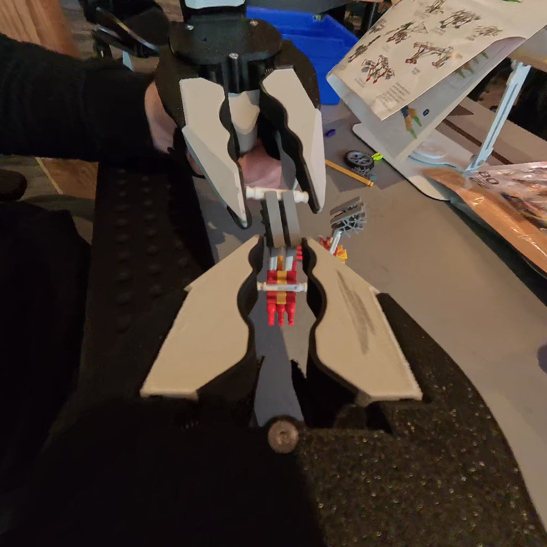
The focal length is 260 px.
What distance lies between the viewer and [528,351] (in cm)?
22.1

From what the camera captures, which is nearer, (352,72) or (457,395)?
(457,395)

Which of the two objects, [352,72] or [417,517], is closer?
[417,517]

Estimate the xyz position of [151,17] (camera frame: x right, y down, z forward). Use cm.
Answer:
(-20.4, -43.5, 44.7)

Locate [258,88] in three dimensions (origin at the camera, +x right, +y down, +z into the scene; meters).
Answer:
(-0.010, -0.128, 0.180)

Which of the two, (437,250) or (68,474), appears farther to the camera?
(437,250)

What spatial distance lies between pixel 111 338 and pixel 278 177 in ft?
0.592

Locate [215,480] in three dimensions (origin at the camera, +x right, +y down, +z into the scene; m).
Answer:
(-0.010, 0.035, 0.047)

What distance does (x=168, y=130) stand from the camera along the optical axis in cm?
25.5

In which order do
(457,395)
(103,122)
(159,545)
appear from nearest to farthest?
1. (159,545)
2. (457,395)
3. (103,122)

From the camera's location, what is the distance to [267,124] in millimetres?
182

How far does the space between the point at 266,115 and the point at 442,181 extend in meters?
0.304

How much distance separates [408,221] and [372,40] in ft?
0.711

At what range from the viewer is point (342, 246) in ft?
0.924

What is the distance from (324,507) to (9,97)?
0.409 m

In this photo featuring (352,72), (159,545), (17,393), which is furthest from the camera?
(352,72)

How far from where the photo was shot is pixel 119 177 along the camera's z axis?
293mm

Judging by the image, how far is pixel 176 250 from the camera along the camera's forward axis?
0.774 feet

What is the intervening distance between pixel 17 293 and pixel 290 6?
3.250 feet

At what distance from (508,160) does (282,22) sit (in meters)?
0.531

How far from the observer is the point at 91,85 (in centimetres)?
26.4

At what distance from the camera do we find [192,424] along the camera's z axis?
64 millimetres

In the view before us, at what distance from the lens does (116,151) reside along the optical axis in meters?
0.288
